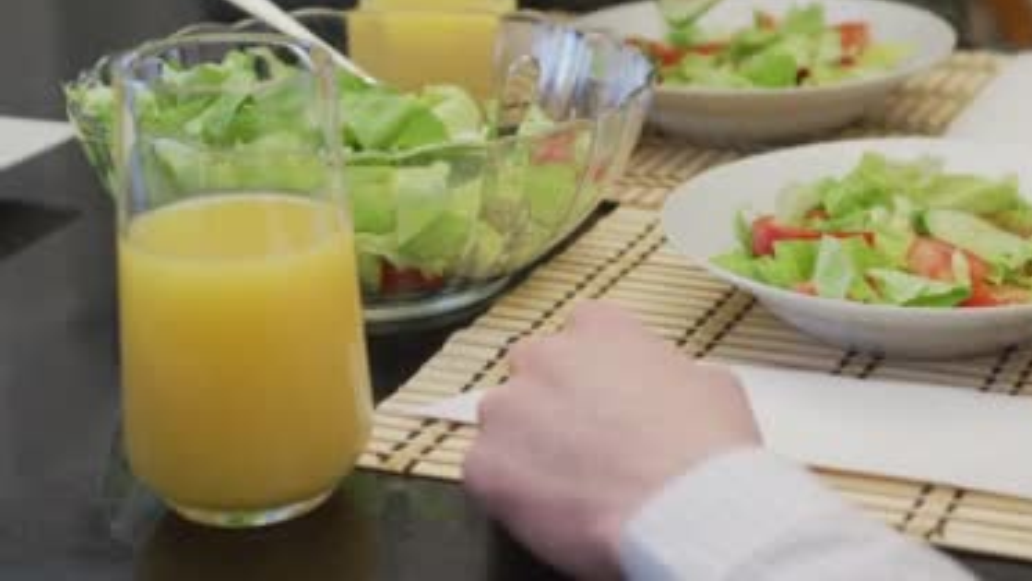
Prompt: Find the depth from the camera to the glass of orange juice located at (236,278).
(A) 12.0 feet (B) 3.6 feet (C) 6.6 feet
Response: B

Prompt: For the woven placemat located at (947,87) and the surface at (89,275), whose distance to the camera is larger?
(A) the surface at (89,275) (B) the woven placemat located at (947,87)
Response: B

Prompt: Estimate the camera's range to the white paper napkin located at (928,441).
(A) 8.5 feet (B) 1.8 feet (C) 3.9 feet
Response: C

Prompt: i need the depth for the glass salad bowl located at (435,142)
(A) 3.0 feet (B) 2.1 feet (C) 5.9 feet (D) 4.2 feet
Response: D

